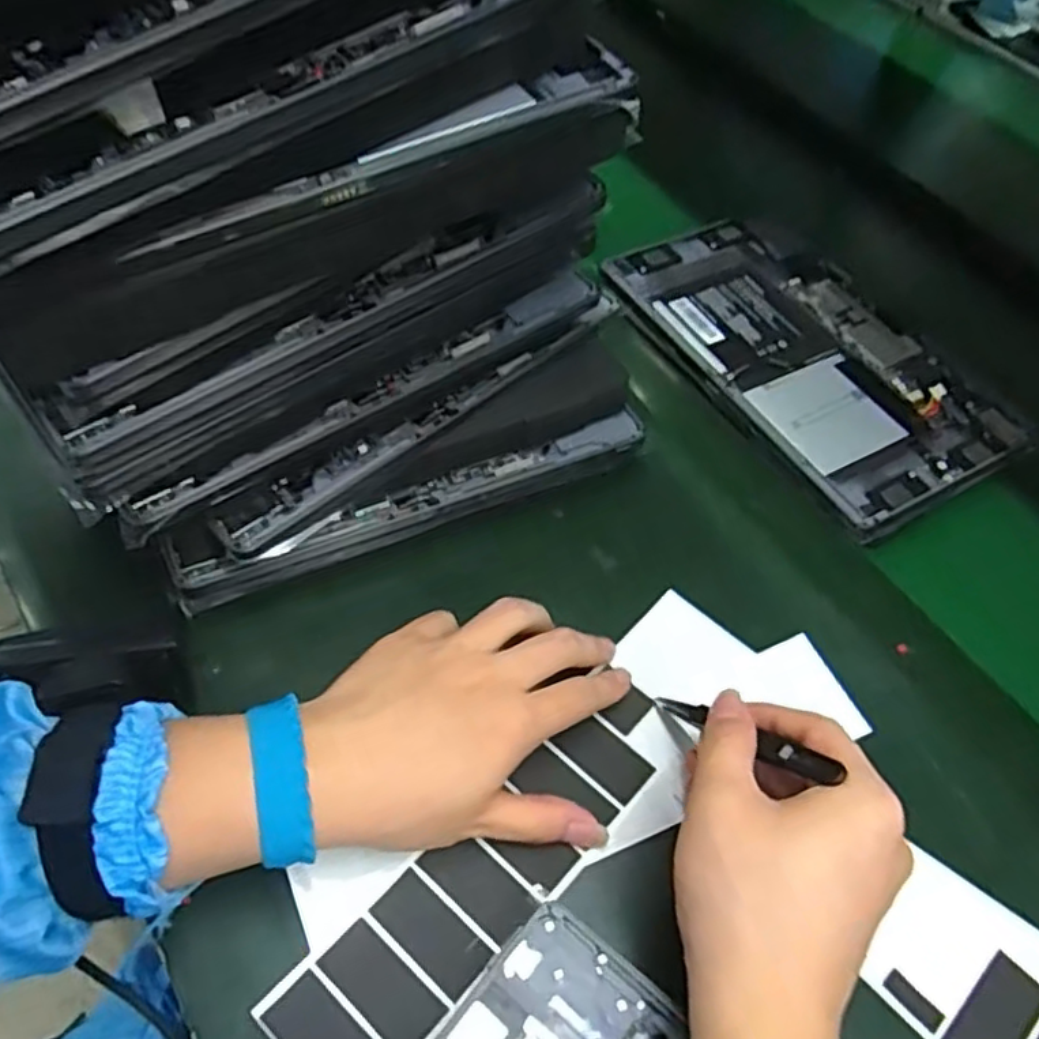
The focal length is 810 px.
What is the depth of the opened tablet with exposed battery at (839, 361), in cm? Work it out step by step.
Opposite edges: (683, 235), (957, 493)
Physical size ≈ 24.5 cm
Size in the image = √((957 − 683)² + (493 − 235)²) = 376 px
Depth = focal length × physical size / size in the image = 810 × 24.5 / 376 = 52.8 cm
